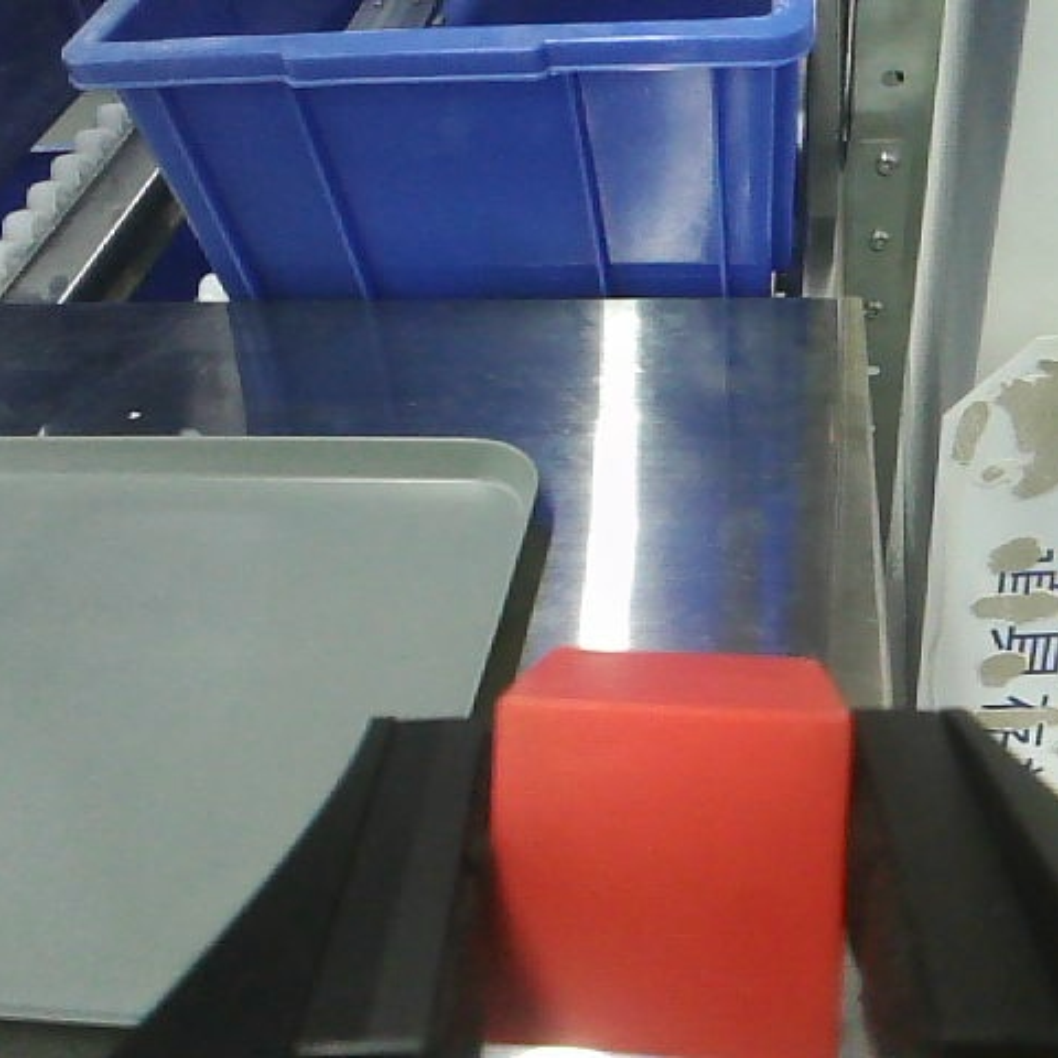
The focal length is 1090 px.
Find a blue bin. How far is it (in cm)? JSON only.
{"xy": [525, 148], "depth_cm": 52.5}
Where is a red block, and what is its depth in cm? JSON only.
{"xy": [668, 805], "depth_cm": 9.7}
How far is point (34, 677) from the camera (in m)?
0.381
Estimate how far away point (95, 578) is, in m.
0.420
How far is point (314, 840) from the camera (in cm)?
9.0
